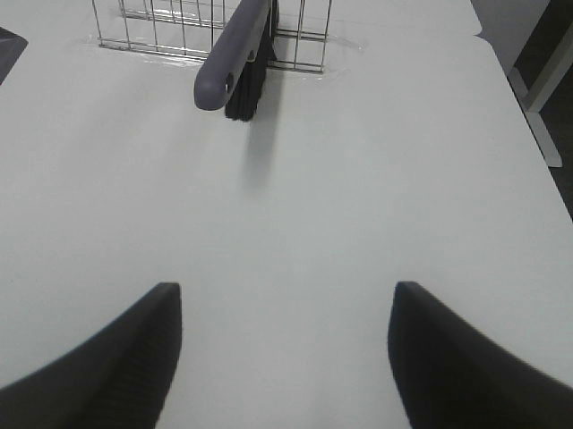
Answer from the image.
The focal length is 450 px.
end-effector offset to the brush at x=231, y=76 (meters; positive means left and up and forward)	[0.04, 0.04, 0.28]
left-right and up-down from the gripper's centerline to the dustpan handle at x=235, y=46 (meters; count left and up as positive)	[0.04, 0.06]
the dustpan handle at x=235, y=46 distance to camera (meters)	0.39
